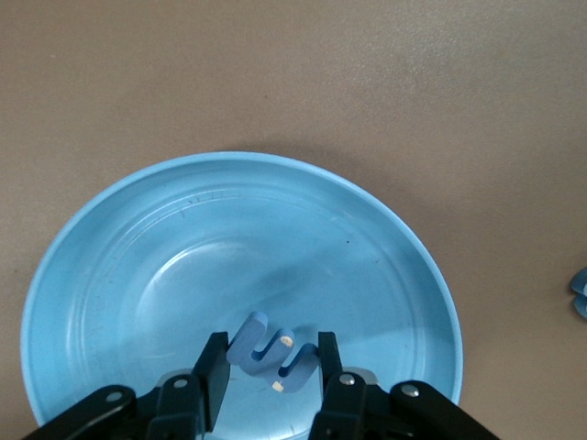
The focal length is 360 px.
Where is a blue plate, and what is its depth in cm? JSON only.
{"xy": [200, 240], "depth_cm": 16.9}
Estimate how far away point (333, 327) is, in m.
0.176
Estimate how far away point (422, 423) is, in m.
0.094
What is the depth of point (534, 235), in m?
0.172
